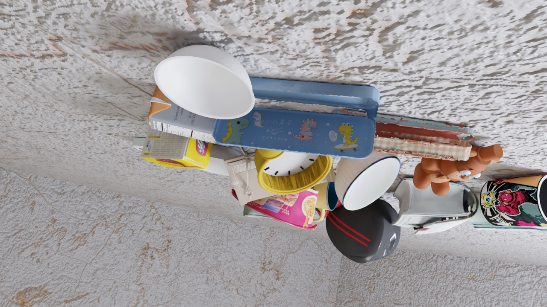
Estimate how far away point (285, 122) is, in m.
0.44
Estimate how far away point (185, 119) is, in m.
0.56
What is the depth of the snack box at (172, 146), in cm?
66.7
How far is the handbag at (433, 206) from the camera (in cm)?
84.1
